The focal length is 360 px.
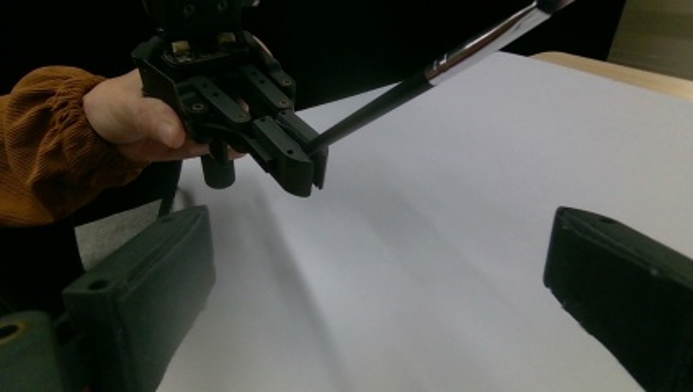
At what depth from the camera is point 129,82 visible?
21.9cm

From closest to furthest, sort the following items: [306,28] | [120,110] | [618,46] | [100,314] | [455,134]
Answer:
1. [100,314]
2. [120,110]
3. [455,134]
4. [306,28]
5. [618,46]

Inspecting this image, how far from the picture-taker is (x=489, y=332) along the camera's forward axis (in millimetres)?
192

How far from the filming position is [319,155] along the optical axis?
0.17 m

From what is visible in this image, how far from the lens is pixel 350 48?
891 mm

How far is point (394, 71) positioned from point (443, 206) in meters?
0.75

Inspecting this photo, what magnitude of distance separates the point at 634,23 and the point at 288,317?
1691mm

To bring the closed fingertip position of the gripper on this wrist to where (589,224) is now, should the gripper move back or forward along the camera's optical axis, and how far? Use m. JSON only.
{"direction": "back", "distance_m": 0.034}

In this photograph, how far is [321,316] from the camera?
0.22 metres

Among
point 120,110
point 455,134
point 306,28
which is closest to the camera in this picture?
point 120,110

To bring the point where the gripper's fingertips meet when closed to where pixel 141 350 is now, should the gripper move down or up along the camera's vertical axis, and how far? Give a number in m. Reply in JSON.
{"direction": "down", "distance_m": 0.020}

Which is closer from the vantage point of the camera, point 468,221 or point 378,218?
point 468,221

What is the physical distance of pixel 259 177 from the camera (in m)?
0.37

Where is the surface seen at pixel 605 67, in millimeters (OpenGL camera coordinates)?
(361, 177, -490)

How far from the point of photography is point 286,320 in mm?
221

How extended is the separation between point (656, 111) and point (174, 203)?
1.563 feet

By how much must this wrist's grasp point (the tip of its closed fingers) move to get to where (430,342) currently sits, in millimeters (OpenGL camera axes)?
(37, -74, -81)

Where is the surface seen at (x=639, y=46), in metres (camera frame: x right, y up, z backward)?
(1.091, 0.551, -1.308)

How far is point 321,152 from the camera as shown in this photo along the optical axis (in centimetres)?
16.8

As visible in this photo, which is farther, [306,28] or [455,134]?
[306,28]

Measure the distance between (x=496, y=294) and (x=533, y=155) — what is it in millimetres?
161

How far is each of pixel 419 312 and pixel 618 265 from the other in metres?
0.15

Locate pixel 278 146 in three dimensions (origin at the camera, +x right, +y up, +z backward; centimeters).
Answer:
(-3.1, 2.3, -16.6)

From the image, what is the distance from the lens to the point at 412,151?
1.172ft

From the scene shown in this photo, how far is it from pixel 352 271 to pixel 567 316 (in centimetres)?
12.8

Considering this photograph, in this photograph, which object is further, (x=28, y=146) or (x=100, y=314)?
(x=28, y=146)

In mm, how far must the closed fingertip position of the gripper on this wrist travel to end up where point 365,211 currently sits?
181
